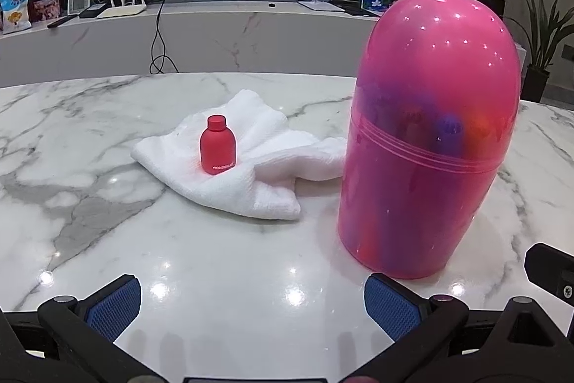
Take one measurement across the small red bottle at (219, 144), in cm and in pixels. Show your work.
True size ~ 2.6 cm
Edge pixels: (199, 145), (235, 144)
Size in pixels = sqrt((235 - 199)**2 + (145 - 144)**2) = 36 px
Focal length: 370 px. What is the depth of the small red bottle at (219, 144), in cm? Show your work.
Distance = focal length * true size / size in pixels = 370 * 2.6 / 36 = 26.7 cm
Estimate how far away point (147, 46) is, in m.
1.345
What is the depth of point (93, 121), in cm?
35.5
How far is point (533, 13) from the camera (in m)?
1.224
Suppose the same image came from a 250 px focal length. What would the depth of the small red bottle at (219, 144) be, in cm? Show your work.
Distance = focal length * true size / size in pixels = 250 * 2.6 / 36 = 18.1 cm
